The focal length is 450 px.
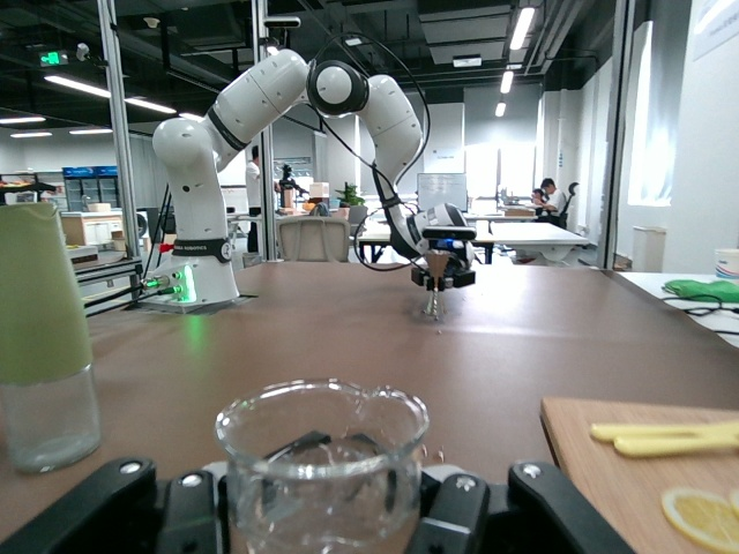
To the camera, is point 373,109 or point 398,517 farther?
point 373,109

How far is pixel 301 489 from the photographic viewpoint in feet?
0.436

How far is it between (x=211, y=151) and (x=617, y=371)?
0.820 meters

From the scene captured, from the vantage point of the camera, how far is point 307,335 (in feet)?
2.567

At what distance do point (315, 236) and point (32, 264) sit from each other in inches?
89.20

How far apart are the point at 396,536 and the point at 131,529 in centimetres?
7.8

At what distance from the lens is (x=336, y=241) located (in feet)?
8.697

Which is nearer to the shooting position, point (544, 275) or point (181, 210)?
point (181, 210)

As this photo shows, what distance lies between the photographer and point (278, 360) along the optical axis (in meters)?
0.662

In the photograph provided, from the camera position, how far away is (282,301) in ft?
3.388

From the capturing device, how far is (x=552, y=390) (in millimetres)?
555

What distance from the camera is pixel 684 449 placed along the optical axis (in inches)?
14.89

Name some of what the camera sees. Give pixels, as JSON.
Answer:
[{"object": "beaker", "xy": [322, 444]}]

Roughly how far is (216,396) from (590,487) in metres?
0.412

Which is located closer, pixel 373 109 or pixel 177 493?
pixel 177 493

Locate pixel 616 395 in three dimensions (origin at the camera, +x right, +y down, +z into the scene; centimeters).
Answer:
(29.6, 14.2, 53.9)

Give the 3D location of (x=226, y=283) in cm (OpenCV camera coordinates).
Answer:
(-32.9, 1.0, 100.8)

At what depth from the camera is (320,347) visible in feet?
2.360
